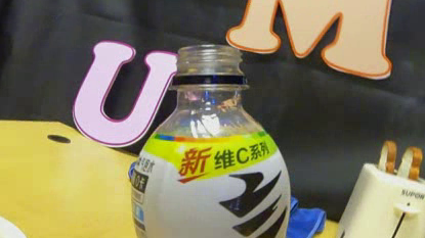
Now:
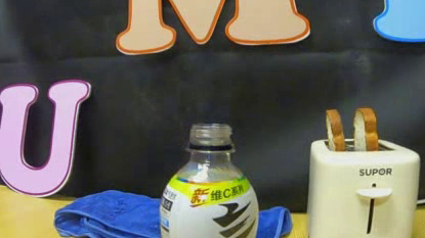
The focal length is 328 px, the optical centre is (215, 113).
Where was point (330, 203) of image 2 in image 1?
[370, 209]
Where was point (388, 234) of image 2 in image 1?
out of view
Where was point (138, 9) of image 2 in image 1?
[254, 12]
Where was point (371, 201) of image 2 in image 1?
[402, 215]
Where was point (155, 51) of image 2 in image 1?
[258, 51]
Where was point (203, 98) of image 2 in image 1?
[285, 102]
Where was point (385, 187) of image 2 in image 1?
[416, 207]
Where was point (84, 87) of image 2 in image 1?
[183, 65]
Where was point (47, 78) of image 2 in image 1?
[148, 44]
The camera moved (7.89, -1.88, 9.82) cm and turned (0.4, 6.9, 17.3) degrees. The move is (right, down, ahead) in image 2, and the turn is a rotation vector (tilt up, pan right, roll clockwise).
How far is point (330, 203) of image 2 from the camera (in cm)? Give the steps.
Same point in image 1: (370, 209)
Lens distortion: too large to triangulate
Depth by eye: about 33.7 cm
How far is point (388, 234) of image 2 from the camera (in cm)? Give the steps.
Same point in image 1: out of view, so can't triangulate
Depth by eye: about 31.0 cm
